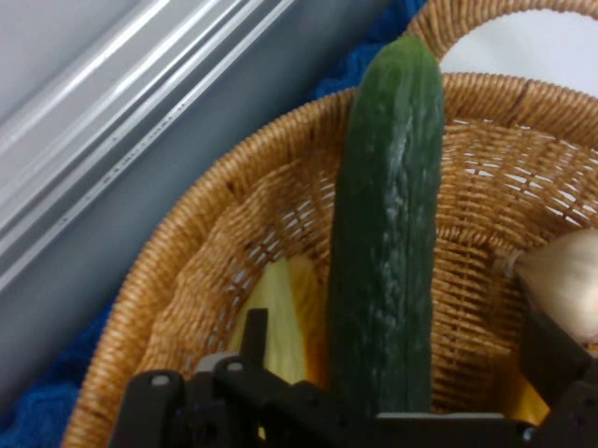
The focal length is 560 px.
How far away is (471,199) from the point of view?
272 millimetres

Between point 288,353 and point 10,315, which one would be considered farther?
point 10,315

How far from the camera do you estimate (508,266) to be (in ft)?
0.867

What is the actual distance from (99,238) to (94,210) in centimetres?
3.7

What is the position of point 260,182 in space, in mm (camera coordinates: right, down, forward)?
(-17, -18, 248)

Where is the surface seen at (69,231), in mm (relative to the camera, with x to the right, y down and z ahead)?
(-175, 6, 434)

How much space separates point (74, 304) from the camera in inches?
19.81

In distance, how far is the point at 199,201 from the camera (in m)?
0.230

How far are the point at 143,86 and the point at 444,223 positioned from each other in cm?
24.9

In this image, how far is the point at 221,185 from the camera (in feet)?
0.771

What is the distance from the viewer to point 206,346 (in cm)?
25.4

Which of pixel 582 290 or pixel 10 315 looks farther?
pixel 10 315

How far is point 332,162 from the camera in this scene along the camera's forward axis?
259 millimetres

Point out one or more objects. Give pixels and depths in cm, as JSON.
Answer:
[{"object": "cucumber", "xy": [388, 233], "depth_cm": 19.2}]

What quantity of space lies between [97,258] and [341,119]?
1.041 feet

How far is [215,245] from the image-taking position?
24.7 centimetres

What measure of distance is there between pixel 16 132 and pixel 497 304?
0.324 metres
